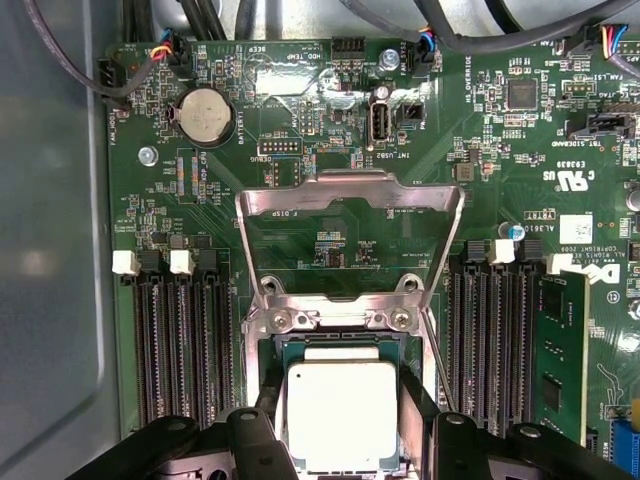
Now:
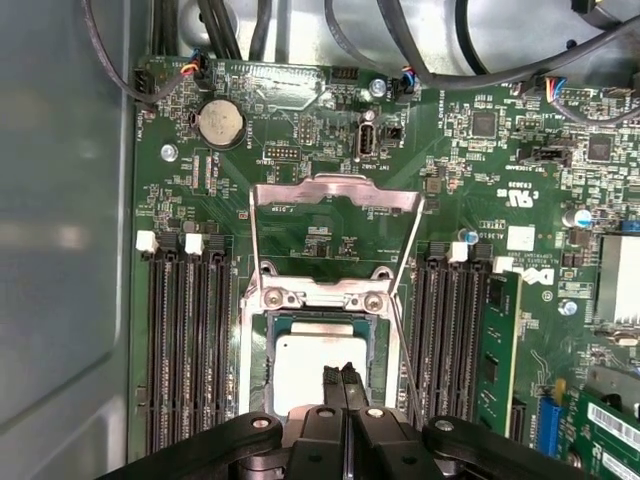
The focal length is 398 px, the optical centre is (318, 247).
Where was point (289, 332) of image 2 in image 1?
[302, 359]
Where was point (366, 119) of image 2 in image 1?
[378, 97]
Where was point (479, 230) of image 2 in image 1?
[524, 222]
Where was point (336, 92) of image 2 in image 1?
[340, 69]
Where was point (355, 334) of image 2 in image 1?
[381, 357]
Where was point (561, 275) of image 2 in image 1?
[629, 271]
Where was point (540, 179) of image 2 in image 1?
[596, 155]
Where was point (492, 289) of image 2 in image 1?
[546, 294]
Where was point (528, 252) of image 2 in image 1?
[586, 245]
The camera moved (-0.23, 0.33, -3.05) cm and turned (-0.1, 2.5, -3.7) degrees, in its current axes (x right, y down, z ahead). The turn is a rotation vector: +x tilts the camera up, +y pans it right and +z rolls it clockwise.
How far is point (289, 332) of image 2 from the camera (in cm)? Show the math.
Same point in image 1: (302, 359)
Lens distortion: small
Corrected for the turn = (302, 359) rotated by (0.1, -2.5, 3.7) degrees = (277, 357)
Disparity in y = 357 - 332 = 25 px
Pixels from centre = 357 - 247 = 110 px
Depth = (focal length * move down - pixels from centre * move ahead) / disparity = (398 * 0.33 - 110 * (-3.05)) / 25 = (131.34 - (-335.5)) / 25 = 466.84 / 25 = 18.7 cm
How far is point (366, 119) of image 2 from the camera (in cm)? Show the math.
Same point in image 1: (378, 97)
Lens distortion: small
Corrected for the turn = (378, 97) rotated by (0.1, -2.5, 3.7) degrees = (370, 101)
Disparity in y = 101 - 119 = -18 px
Pixels from centre = 101 - 247 = -146 px
Depth = (focal length * move down - pixels from centre * move ahead) / disparity = (398 * 0.33 - (-146) * (-3.05)) / (-18) = (131.34 - 445.3) / (-18) = -313.96 / (-18) = 17.4 cm
